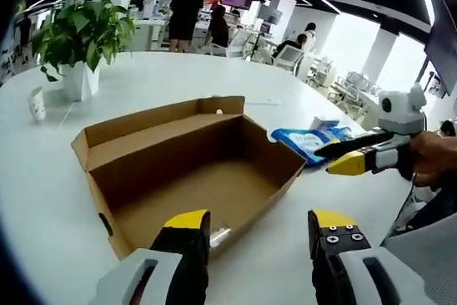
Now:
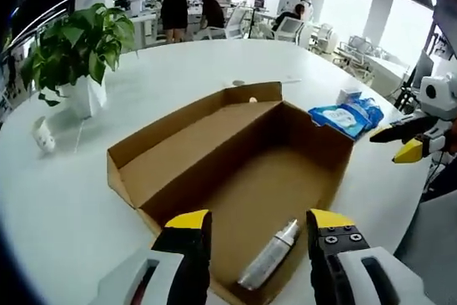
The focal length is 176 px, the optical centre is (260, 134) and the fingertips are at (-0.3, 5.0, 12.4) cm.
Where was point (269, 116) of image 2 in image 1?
[227, 126]
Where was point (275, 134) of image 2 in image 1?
[233, 146]
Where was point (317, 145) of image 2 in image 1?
[269, 161]
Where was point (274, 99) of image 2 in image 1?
[236, 113]
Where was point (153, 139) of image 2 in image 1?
[125, 129]
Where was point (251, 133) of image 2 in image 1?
[205, 138]
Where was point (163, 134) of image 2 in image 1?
[135, 126]
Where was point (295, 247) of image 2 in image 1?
[227, 253]
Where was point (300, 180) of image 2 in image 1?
[246, 192]
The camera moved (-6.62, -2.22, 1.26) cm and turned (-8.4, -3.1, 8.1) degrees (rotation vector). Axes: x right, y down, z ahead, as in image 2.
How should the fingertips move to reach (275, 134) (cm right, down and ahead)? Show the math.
In image 1: (233, 146)
Lens distortion: small
Without the rotation = (233, 146) rotated by (8.4, 3.1, -8.1) degrees = (243, 123)
Shift in x = 243 - 275 = -32 px
Pixels from centre = 243 - 260 = -17 px
Depth = (focal length * move right - pixels from centre * move ahead) / shift = (176 * (-6.62) - (-17) * 1.26) / (-32) = (-1165.12 - (-21.42)) / (-32) = -1143.7 / (-32) = 35.7 cm
Right of the camera = (x - centre x) * depth / focal length = (275 - 260) * 35.7 / 176 = 3.0 cm
Down from the camera = (y - centre y) * depth / focal length = (134 - 134) * 35.7 / 176 = 0.0 cm
Offset = (right, down, depth) - fingertips = (3.0, 0.0, 35.7) - (-0.3, 5.0, 12.4) = (3.3, -5.0, 23.3) cm
Between the fingers? no
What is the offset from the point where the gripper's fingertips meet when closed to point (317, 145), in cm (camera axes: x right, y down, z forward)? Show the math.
In image 1: (269, 161)
Lens distortion: small
Without the rotation = (269, 161) rotated by (8.4, 3.1, -8.1) degrees = (280, 133)
Shift in x = 280 - 317 = -37 px
Pixels from centre = 280 - 260 = 20 px
Depth = (focal length * move right - pixels from centre * move ahead) / shift = (176 * (-6.62) - 20 * 1.26) / (-37) = (-1165.12 - 25.2) / (-37) = -1190.32 / (-37) = 32.2 cm
Right of the camera ~ 10.7 cm
Down from the camera ~ 2.2 cm
Offset = (right, down, depth) - fingertips = (10.7, 2.2, 32.2) - (-0.3, 5.0, 12.4) = (11.0, -2.8, 19.8) cm
Between the fingers? no
